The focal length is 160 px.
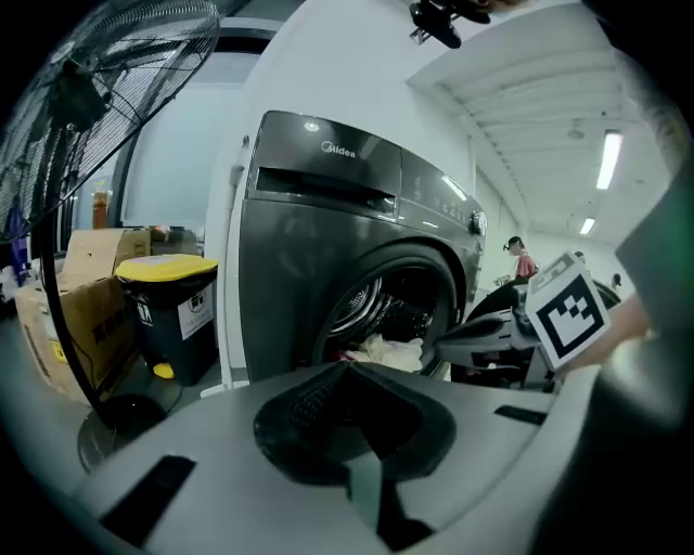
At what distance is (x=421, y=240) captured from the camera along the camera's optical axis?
26.7 cm

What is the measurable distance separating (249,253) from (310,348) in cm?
16.7

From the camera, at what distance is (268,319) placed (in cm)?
19.8

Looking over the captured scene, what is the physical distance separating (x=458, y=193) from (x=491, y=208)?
10.050 ft

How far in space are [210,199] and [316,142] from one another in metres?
0.829

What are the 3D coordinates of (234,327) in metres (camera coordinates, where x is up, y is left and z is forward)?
(-0.234, 0.531, 0.678)

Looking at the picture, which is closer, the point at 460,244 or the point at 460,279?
the point at 460,244

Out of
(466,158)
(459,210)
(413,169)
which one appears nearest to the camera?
(413,169)

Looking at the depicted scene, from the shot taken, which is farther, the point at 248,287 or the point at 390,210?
the point at 390,210

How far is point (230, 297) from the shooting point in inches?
25.54

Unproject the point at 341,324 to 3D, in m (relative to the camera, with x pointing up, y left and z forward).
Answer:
(-0.231, 0.024, 0.807)

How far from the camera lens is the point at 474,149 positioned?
4.663 feet

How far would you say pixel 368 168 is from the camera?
20.0 centimetres

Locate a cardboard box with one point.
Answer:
(76, 326)

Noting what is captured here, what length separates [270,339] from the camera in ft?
0.673

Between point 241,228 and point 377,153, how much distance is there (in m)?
0.212

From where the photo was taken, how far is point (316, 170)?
0.178 metres

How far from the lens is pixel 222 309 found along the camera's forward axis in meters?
0.378
